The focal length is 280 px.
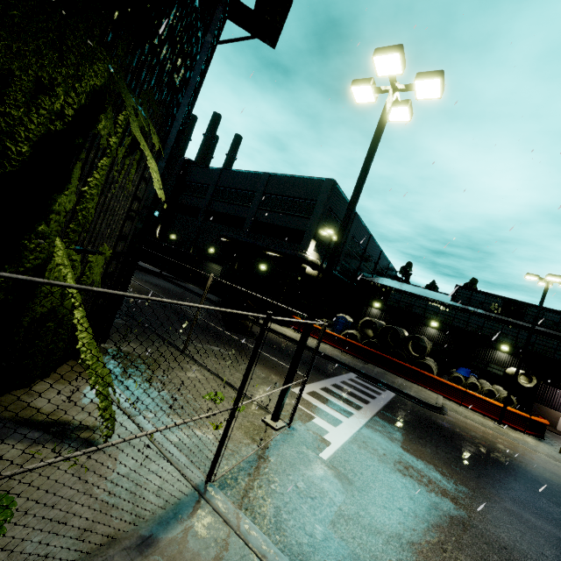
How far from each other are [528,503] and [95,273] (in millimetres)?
14165

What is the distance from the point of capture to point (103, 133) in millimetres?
4906

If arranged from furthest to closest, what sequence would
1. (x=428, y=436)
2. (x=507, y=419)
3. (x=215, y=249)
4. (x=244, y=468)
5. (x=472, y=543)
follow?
(x=215, y=249) > (x=507, y=419) > (x=428, y=436) > (x=472, y=543) > (x=244, y=468)

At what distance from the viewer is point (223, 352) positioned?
1249cm

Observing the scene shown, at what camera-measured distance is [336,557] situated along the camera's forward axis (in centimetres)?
432

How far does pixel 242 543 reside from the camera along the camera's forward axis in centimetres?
385

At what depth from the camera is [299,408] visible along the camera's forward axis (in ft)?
31.1

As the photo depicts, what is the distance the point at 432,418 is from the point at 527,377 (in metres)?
13.8

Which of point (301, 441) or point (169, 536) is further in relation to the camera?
point (301, 441)

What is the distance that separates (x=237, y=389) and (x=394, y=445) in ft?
18.5

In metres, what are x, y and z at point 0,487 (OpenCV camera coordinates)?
(-3.43, 2.54, 3.43)

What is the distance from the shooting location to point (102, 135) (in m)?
4.91

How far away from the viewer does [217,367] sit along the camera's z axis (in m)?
10.3

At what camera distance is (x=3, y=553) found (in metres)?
2.83

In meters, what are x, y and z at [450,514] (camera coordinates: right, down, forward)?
(4.06, 5.61, 6.71)

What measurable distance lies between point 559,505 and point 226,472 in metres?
12.1

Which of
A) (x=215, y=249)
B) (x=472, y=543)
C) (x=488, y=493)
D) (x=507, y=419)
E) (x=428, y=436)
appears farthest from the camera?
(x=215, y=249)

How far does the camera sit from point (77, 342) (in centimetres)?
694

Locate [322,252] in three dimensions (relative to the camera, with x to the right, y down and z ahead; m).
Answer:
(4.47, -2.97, 30.12)

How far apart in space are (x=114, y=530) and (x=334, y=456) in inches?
218

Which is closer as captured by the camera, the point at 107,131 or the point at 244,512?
the point at 244,512

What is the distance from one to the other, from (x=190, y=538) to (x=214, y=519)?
0.46 m

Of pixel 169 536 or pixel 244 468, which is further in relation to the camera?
pixel 244 468
